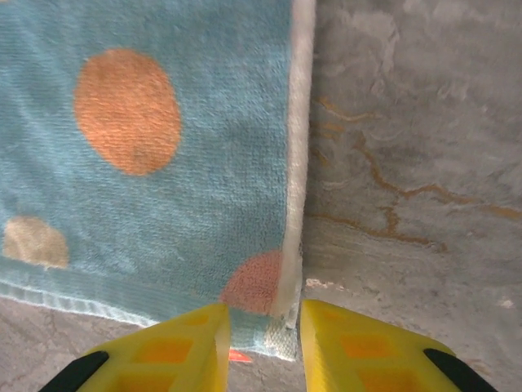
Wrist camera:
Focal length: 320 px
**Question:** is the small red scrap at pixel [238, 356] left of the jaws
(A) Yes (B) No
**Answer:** A

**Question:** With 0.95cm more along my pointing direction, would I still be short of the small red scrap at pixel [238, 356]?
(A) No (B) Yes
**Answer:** B

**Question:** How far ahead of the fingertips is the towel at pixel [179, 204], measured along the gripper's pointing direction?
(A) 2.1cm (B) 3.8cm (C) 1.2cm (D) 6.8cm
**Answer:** B

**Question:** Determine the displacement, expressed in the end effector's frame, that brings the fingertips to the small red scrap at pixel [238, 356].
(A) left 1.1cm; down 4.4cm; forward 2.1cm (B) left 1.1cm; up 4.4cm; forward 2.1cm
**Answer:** A

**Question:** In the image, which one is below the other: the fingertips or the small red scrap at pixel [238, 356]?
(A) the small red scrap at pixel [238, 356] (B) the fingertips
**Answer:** A

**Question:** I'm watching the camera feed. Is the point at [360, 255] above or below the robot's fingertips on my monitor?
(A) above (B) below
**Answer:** A

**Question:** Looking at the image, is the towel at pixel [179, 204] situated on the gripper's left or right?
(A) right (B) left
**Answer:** B

